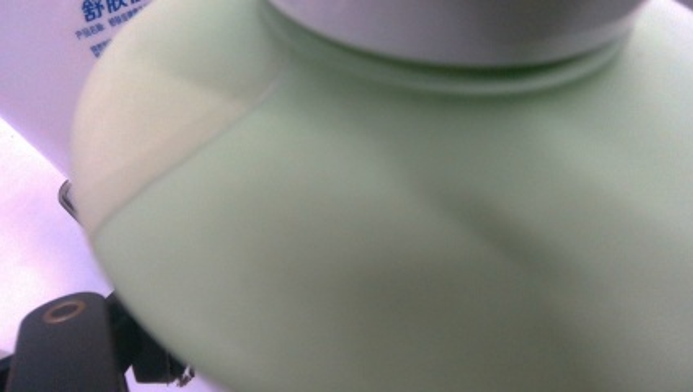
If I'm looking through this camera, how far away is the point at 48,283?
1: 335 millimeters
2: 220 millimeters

2

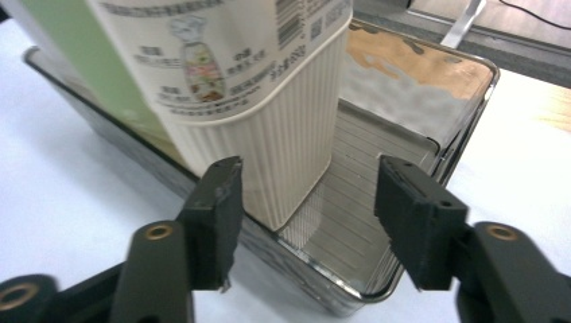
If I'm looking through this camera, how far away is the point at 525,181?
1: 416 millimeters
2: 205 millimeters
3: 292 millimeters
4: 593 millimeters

2

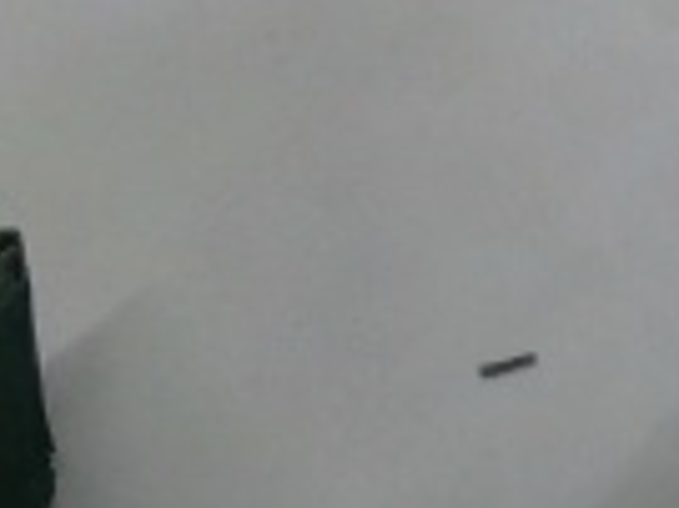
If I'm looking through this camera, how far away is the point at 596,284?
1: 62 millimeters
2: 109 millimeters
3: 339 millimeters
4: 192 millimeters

2

